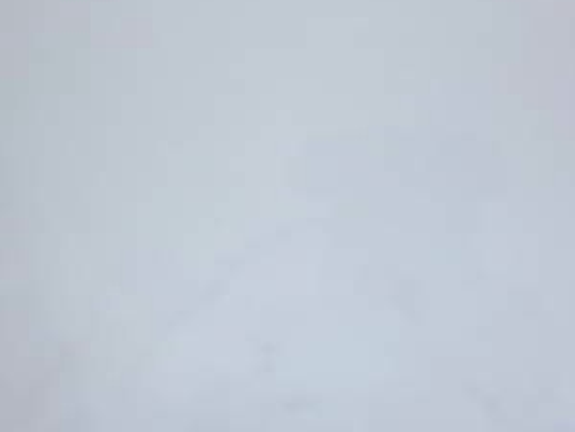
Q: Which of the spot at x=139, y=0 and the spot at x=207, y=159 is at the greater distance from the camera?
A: The spot at x=139, y=0 lies farther out.
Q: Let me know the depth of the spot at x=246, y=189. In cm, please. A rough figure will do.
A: Roughly 34 cm from the viewpoint.
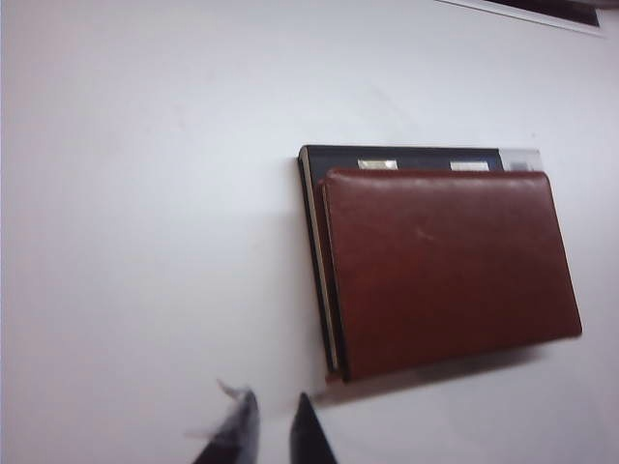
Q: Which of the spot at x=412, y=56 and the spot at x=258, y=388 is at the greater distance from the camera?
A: The spot at x=412, y=56 lies farther out.
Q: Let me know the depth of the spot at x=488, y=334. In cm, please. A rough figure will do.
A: Roughly 33 cm from the viewpoint.
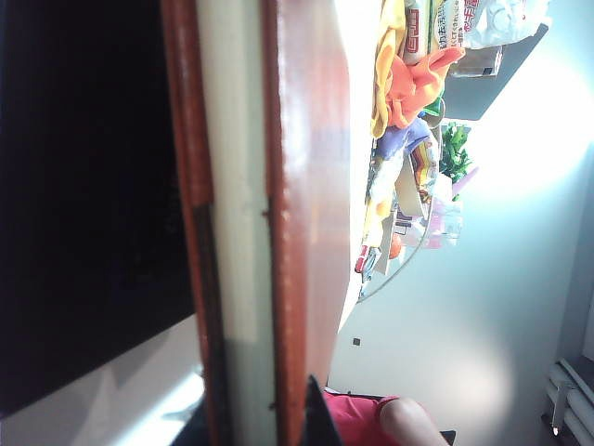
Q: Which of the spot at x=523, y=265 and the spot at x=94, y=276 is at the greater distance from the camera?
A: The spot at x=523, y=265 lies farther out.
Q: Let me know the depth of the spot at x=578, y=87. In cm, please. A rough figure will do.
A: Roughly 436 cm from the viewpoint.
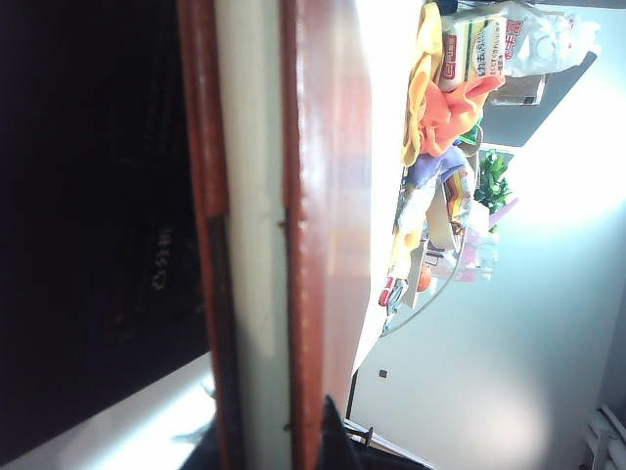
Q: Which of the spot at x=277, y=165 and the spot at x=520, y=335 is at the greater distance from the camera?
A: The spot at x=520, y=335 lies farther out.
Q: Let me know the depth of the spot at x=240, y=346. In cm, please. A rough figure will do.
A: Roughly 7 cm from the viewpoint.
